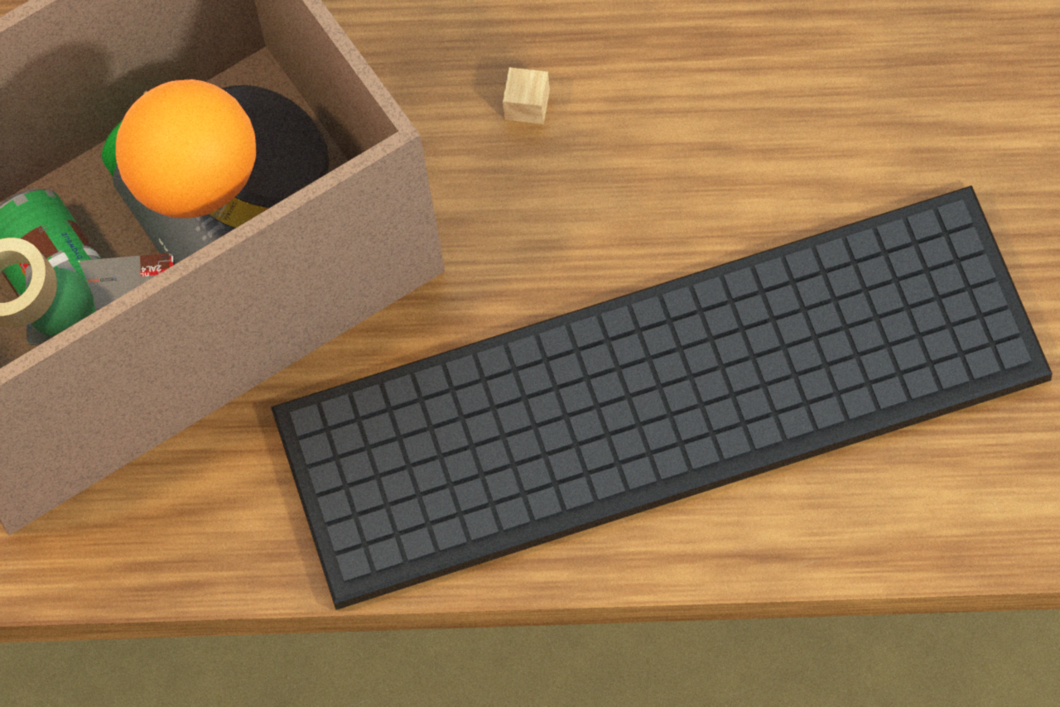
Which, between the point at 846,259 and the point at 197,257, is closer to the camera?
the point at 197,257

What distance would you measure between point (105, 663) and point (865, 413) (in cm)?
89.9

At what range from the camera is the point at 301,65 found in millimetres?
2142

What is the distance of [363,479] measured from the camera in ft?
6.79

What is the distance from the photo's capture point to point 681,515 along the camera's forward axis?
6.780 feet

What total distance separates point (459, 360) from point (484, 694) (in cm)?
69.5

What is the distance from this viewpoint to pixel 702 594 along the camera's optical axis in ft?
6.71

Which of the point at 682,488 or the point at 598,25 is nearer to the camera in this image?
the point at 682,488

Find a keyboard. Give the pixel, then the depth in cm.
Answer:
(657, 396), 208.1 cm

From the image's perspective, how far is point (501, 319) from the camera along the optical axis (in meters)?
2.13

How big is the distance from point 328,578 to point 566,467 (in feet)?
0.49

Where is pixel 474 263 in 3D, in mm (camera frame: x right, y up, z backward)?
(-33, 53, -2143)

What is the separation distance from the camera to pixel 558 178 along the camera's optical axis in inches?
85.19

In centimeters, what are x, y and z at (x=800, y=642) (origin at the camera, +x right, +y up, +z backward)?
(20.6, -22.1, -274.7)

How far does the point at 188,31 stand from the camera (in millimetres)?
2146

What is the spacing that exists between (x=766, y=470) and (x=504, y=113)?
28.1cm

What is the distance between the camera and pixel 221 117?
6.527 ft
